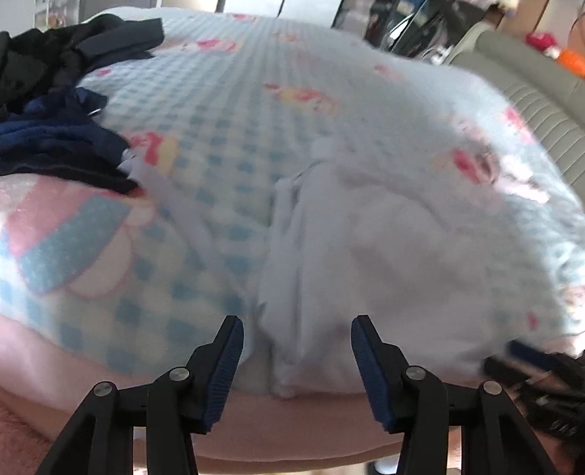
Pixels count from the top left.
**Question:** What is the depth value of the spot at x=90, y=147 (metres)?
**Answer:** The spot at x=90, y=147 sits about 0.168 m away.

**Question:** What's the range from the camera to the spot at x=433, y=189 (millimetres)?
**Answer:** Close to 324 mm.

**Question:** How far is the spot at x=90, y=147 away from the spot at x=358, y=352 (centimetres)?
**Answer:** Roughly 23.8 cm.

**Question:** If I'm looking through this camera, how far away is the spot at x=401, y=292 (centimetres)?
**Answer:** The spot at x=401, y=292 sits about 15.6 cm away.

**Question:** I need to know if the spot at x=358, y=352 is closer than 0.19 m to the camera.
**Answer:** yes

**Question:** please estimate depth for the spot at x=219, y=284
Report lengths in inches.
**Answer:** I'd say 6.2 in.

